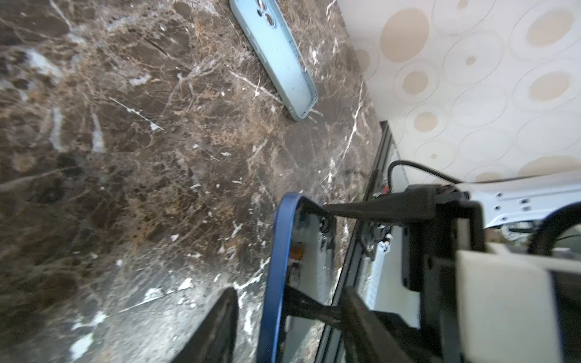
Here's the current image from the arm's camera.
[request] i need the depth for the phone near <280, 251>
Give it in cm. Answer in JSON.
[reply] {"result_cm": 8.1}
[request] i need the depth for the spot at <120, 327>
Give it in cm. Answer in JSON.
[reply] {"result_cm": 12.4}
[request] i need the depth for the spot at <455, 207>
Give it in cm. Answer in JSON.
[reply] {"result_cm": 13.8}
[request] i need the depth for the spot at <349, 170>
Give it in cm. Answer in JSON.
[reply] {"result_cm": 38.5}
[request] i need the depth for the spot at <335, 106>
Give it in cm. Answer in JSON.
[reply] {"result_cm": 37.8}
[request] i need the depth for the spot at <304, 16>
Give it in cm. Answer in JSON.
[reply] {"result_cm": 33.7}
